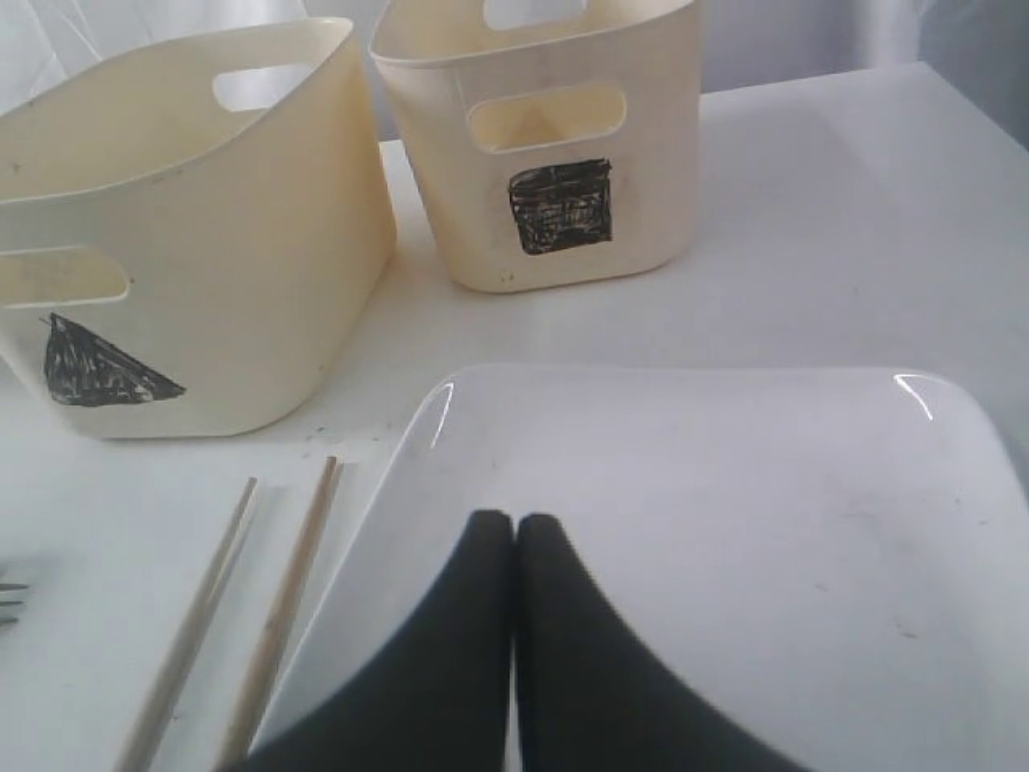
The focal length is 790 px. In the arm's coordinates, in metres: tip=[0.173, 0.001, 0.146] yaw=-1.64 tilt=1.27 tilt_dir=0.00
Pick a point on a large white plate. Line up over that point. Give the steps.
Large white plate: at (724, 483)
Spot straight below the gripper: below the image
Gap right in the image ≈ 0.058 m
Gap up in the image ≈ 0.148 m
Image right, in the arm's axes = (cos(yaw), sin(yaw)) = (cos(-1.64), sin(-1.64)) = (-0.069, -0.998)
Image up, in the arm's axes = (-sin(yaw), cos(yaw)) = (0.998, -0.069)
Move = gap right × image right + gap up × image up = 0.058 × (-0.069, -0.998) + 0.148 × (0.998, -0.069) = (0.144, -0.068) m
Target = tip + move = (0.173, 0.001) + (0.144, -0.068) = (0.317, -0.067) m
Distance to move = √(0.144² + (-0.068)²) = 0.159 m
Already lined up (within 0.02 m)? 0.159 ≥ 0.02, so no
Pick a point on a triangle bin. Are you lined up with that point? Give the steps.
Triangle bin: at (211, 275)
Spot straight below the gripper: below the image
Gap right in the image ≈ -0.149 m
Gap up in the image ≈ 0.227 m
Image right, in the arm's axes = (cos(yaw), sin(yaw)) = (cos(-1.64), sin(-1.64)) = (-0.069, -0.998)
Image up, in the arm's axes = (-sin(yaw), cos(yaw)) = (0.998, -0.069)
Move = gap right × image right + gap up × image up = -0.149 × (-0.069, -0.998) + 0.227 × (0.998, -0.069) = (0.237, 0.133) m
Target = tip + move = (0.173, 0.001) + (0.237, 0.133) = (0.410, 0.134) m
Distance to move = √(0.237² + 0.133²) = 0.272 m
Lined up (within 0.02 m)? 0.272 ≥ 0.02, so no
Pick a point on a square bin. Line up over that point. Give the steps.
Square bin: at (565, 145)
Spot straight below the gripper: below the image
Gap right in the image ≈ 0.015 m
Gap up in the image ≈ 0.308 m
Image right, in the arm's axes = (cos(yaw), sin(yaw)) = (cos(-1.64), sin(-1.64)) = (-0.069, -0.998)
Image up, in the arm's axes = (-sin(yaw), cos(yaw)) = (0.998, -0.069)
Move = gap right × image right + gap up × image up = 0.015 × (-0.069, -0.998) + 0.308 × (0.998, -0.069) = (0.306, -0.036) m
Target = tip + move = (0.173, 0.001) + (0.306, -0.036) = (0.479, -0.035) m
Distance to move = √(0.306² + (-0.036)²) = 0.308 m
Already lined up (within 0.02 m)? 0.308 ≥ 0.02, so no
